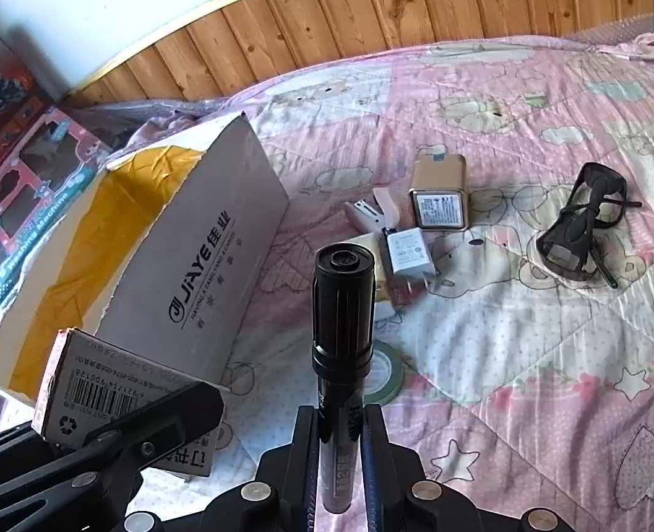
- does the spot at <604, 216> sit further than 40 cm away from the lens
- No.
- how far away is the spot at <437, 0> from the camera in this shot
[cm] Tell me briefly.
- Approximately 54.6 cm.
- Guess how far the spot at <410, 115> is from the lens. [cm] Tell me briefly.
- The camera is 47.7 cm from the spot at <410, 115>.
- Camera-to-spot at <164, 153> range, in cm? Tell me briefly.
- I'd estimate 40.0 cm.
